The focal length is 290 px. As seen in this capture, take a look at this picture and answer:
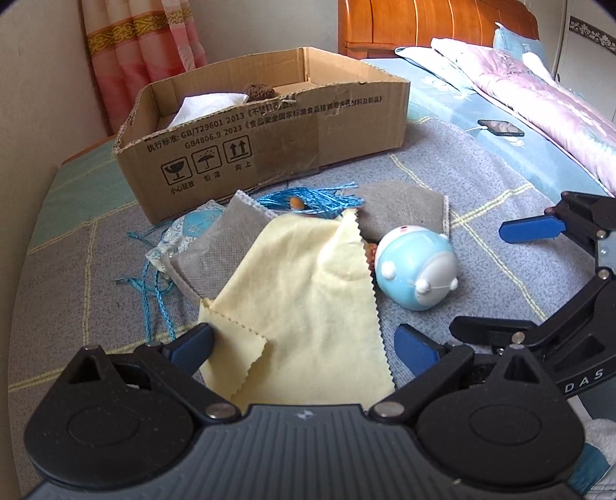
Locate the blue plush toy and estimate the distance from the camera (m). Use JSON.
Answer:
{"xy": [418, 267], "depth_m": 0.133}

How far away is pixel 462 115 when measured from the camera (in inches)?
24.35

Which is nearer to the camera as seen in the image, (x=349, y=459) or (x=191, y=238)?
(x=349, y=459)

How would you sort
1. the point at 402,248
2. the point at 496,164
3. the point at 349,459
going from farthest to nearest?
the point at 496,164, the point at 402,248, the point at 349,459

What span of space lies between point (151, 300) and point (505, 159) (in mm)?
729

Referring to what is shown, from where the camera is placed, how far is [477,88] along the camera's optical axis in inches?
28.98

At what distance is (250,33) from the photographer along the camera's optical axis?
0.891 meters

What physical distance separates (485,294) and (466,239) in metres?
0.050

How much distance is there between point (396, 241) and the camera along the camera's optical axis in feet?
0.475

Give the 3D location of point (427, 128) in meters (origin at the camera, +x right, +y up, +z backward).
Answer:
(0.153, 0.161, -0.305)

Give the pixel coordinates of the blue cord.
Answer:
[154, 292]

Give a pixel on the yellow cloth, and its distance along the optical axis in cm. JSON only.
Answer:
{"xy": [304, 292], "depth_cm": 15.9}

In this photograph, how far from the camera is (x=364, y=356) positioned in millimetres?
145

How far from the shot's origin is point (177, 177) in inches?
7.54

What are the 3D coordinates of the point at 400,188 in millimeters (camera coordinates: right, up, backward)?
(71, 52, -201)

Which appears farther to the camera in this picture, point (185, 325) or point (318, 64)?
point (318, 64)

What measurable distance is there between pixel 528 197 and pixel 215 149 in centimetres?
30.0

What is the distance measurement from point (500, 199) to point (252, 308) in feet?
0.788

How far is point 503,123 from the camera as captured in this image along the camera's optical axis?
598 mm

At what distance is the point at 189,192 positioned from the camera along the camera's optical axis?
20.6 centimetres
